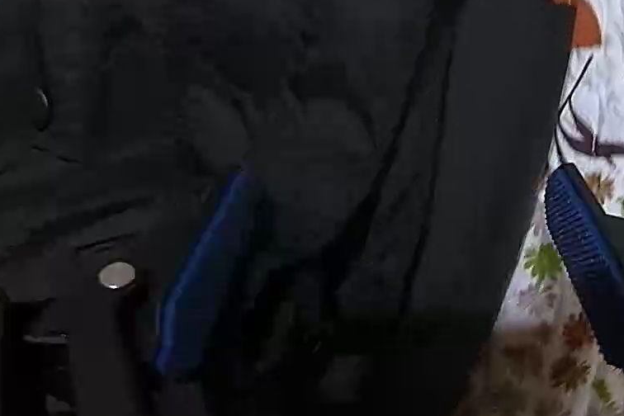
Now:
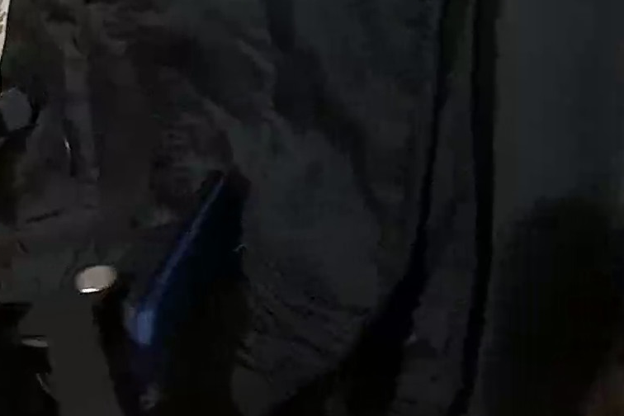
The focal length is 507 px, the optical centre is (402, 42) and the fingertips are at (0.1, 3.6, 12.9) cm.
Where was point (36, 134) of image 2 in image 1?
[6, 87]
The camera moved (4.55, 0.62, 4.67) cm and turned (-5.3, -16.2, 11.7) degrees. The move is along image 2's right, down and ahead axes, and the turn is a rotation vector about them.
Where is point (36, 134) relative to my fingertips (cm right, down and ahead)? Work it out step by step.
In image 1: (6, 87)
Lens distortion: noticeable, but triangulation still works here
With the camera's turn undone = (6, 87) rotated by (5.3, 16.2, -11.7) degrees = (210, 91)
Shift in x = 210 - 36 = 174 px
Pixels from centre = 210 - 402 = -192 px
Depth = (focal length * move right - pixels from centre * move ahead) / shift = (507 * 4.55 - (-192) * 4.67) / 174 = (2306.85 - (-896.64)) / 174 = 3203.49 / 174 = 18.4 cm
Right of the camera ≈ -16.6 cm
Down from the camera ≈ 4.2 cm
From the fingertips = (right, down, depth) - fingertips = (-16.6, 4.2, 18.4) - (0.1, 3.6, 12.9) = (-16.7, 0.6, 5.5) cm
Between the fingers? no
